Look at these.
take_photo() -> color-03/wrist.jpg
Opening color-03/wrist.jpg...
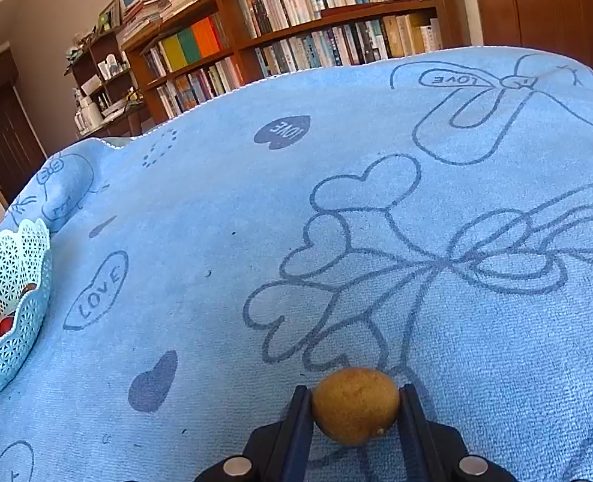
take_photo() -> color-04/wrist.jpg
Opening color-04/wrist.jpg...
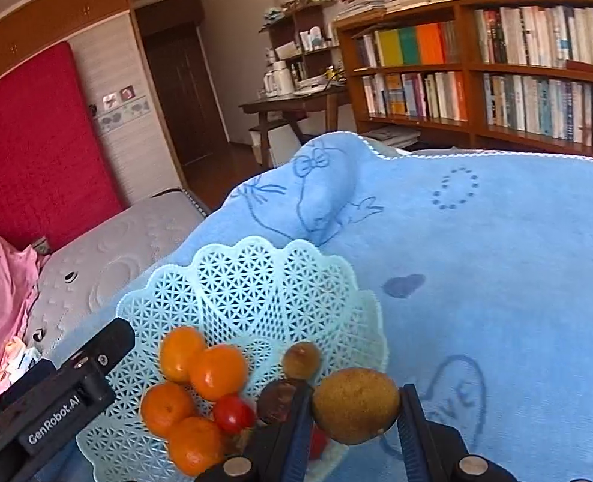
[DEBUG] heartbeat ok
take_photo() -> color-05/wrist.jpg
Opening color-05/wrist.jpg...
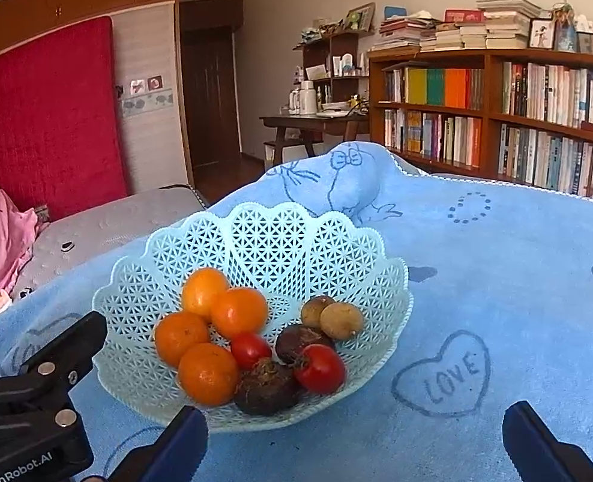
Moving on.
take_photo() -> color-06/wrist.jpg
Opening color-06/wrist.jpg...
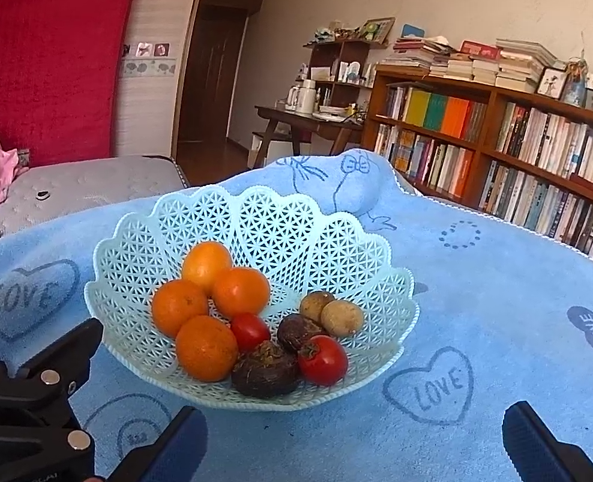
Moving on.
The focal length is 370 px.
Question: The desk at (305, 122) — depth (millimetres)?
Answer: 2188

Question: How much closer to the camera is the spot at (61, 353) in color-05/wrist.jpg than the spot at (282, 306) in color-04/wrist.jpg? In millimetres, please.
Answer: 168

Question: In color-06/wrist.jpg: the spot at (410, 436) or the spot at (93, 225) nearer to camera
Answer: spot at (410, 436)

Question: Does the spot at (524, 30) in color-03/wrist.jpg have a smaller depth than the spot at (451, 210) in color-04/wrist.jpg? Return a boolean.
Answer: False

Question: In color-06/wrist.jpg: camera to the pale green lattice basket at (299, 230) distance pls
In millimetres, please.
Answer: 325

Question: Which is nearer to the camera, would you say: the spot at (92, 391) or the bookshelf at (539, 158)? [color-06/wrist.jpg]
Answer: spot at (92, 391)

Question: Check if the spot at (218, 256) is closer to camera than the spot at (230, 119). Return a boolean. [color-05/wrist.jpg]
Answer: True

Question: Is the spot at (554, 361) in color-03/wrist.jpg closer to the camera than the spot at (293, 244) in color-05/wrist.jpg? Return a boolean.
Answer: True

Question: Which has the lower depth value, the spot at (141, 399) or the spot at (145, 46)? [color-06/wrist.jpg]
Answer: spot at (141, 399)

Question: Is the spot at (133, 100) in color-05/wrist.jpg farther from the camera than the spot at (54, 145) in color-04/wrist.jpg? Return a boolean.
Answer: True

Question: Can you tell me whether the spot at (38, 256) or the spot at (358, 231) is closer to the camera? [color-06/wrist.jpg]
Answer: spot at (38, 256)

